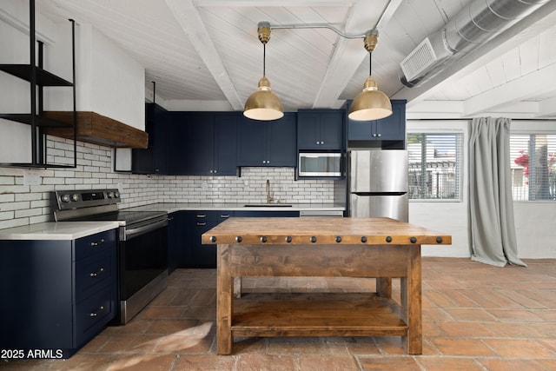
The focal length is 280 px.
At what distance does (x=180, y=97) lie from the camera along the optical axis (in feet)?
15.3

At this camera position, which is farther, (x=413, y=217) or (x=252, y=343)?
(x=413, y=217)

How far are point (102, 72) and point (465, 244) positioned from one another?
19.3ft

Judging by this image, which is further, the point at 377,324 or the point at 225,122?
the point at 225,122

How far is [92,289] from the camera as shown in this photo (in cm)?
226

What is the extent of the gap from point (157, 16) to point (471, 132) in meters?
5.07

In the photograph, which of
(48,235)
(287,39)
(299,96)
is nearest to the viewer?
(48,235)

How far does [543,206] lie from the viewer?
198 inches

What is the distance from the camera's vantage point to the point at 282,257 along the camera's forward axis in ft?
7.16

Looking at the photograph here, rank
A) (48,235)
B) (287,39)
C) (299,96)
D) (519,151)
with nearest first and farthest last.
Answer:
(48,235) → (287,39) → (299,96) → (519,151)

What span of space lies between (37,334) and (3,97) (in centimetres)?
177

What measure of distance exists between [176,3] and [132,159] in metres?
2.40

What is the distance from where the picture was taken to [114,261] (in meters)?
2.55

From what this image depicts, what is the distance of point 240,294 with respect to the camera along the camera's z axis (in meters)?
2.86

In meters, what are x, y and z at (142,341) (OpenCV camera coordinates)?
(-1.12, 1.30, 2.35)

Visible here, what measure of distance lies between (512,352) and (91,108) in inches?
158

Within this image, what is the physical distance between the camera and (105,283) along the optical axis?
243 cm

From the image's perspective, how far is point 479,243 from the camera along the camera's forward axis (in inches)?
190

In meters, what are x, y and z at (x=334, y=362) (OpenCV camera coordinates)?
(0.41, 1.29, 2.07)

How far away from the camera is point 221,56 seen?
9.89 feet

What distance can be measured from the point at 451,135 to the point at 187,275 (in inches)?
198

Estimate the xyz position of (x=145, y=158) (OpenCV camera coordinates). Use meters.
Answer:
(-1.88, -0.38, 4.03)

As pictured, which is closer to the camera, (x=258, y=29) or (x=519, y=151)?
(x=258, y=29)
